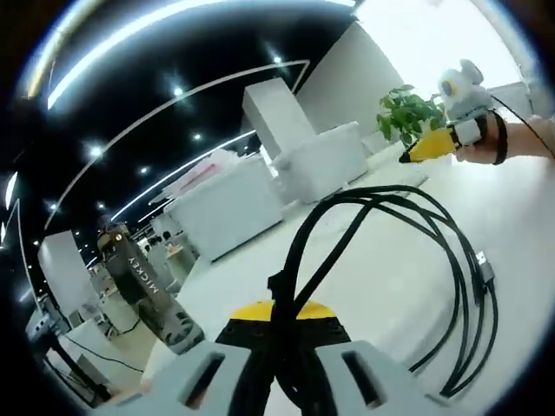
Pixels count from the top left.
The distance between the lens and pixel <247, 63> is 2332 mm.
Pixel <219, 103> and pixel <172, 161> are 2076 mm apart.
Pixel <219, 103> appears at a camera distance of 3205 mm.
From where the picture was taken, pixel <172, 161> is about 4197 mm away.
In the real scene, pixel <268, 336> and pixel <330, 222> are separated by 415 mm, point to point.
